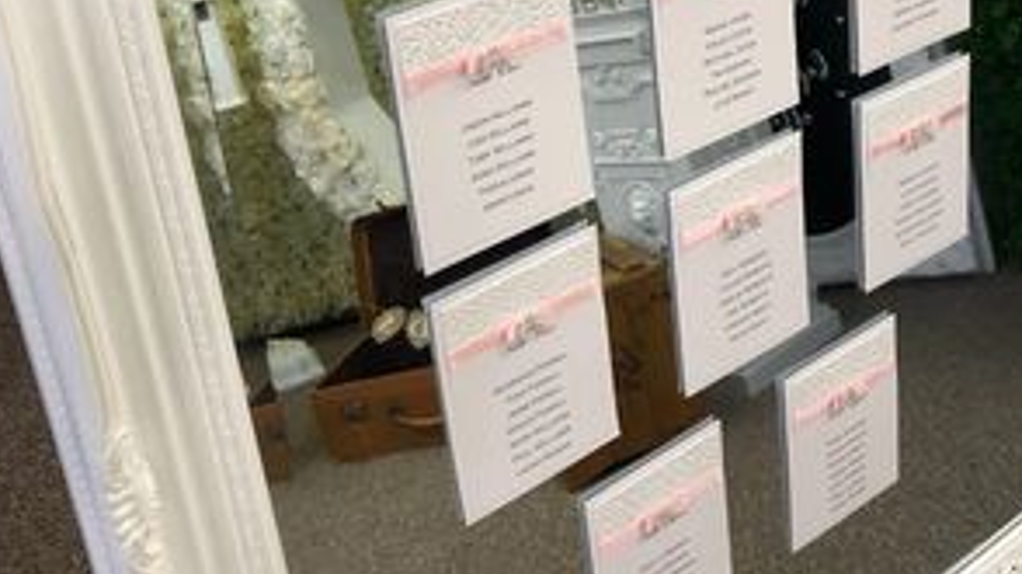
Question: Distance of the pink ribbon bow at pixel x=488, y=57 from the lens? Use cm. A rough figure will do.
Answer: 118 cm

